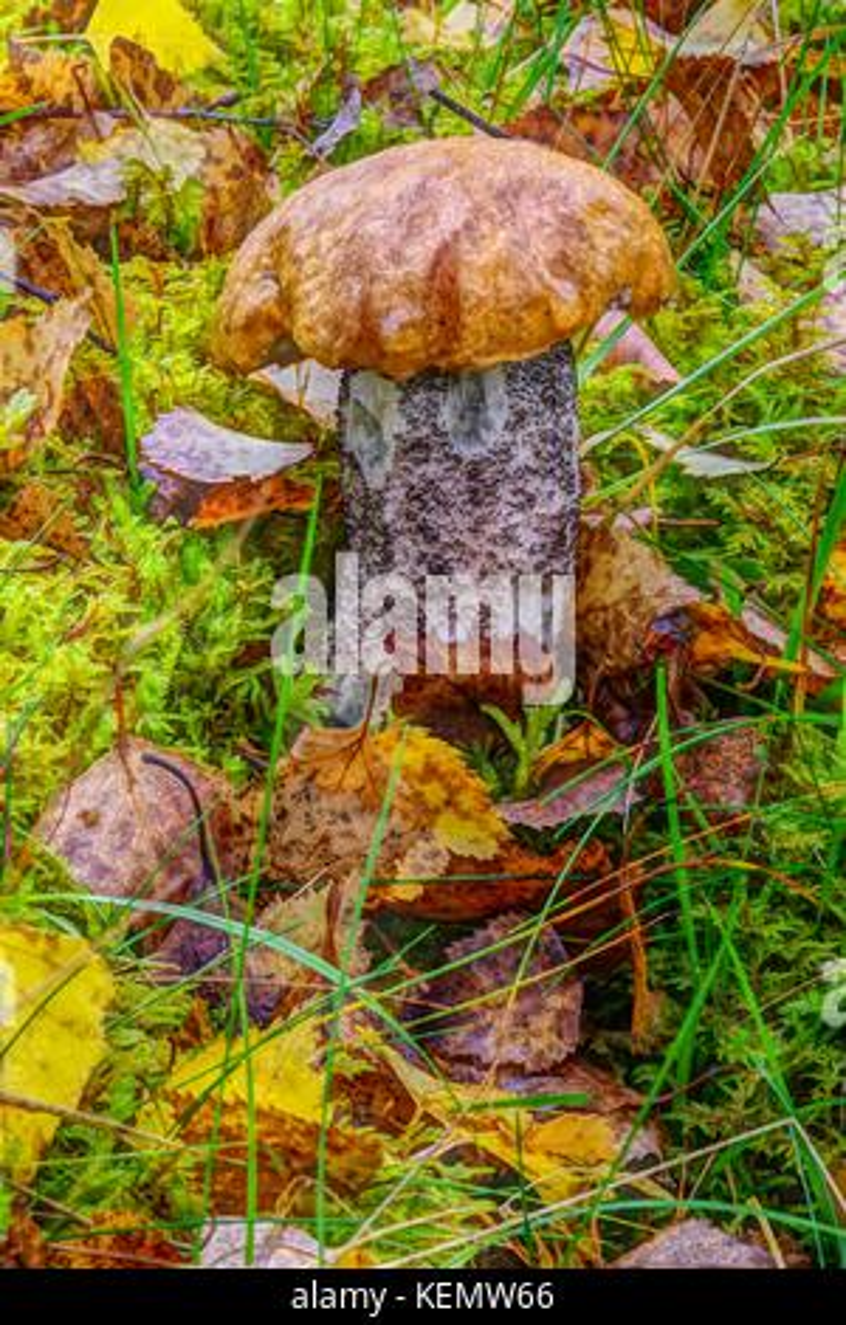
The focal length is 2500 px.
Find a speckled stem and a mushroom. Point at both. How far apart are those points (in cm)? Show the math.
Speckled stem: pixel (461, 489), depth ~ 51.2 cm
Mushroom: pixel (449, 336), depth ~ 47.3 cm
Difference in the image plane ~ 2.6 cm
Depth difference = 51.2 - 47.3 = 3.9 cm
Straight-line distance = sqrt(difference in the image plane**2 + depth difference**2) = sqrt(2.6**2 + 3.9**2) = 4.7 cm
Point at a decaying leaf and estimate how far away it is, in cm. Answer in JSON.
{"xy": [523, 1129], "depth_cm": 43.9}
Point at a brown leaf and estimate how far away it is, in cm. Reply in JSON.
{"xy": [359, 796], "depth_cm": 49.5}
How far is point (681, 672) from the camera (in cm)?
52.6
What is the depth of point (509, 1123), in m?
0.440
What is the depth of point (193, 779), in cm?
49.2
